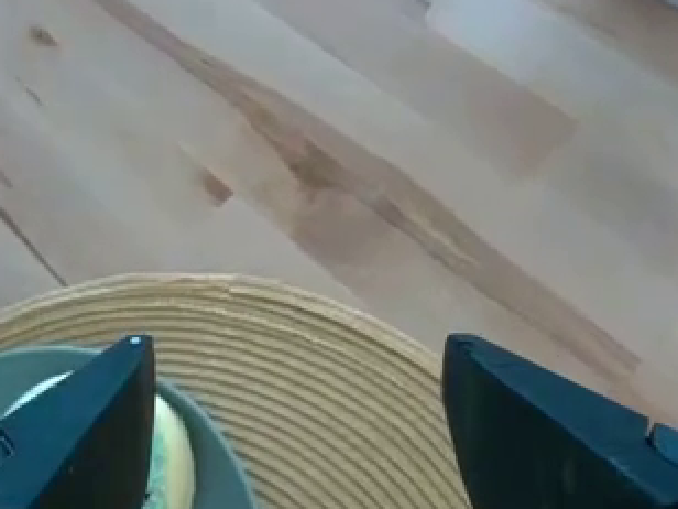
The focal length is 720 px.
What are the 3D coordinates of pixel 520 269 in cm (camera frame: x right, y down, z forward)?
(7.6, 0.7, 31.7)

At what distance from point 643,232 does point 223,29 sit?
0.226m

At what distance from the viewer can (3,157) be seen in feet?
1.140

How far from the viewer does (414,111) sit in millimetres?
351

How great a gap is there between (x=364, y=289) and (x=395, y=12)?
155mm

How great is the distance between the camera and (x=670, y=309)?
308 mm

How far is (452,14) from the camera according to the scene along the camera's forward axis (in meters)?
0.374

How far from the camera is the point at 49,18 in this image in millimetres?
384

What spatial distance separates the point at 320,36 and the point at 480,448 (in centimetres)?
30.8

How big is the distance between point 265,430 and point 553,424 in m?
0.218

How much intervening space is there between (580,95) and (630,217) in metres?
0.065

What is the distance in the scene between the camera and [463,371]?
103 millimetres

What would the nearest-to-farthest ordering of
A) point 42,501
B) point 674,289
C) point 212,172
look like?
point 42,501
point 674,289
point 212,172

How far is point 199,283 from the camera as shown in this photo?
0.314 meters

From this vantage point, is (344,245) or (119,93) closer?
(344,245)

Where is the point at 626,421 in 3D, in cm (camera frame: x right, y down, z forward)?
(3.0, 1.8, 8.1)

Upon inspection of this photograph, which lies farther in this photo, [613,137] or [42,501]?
[613,137]

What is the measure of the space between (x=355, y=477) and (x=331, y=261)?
0.093 m

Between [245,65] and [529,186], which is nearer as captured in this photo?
[529,186]

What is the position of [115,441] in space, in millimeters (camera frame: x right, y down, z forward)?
(-25, 21, 79)

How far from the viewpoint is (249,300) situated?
0.310 metres

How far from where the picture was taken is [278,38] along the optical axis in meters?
0.372

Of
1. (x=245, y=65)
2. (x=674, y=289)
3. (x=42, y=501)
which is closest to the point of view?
(x=42, y=501)
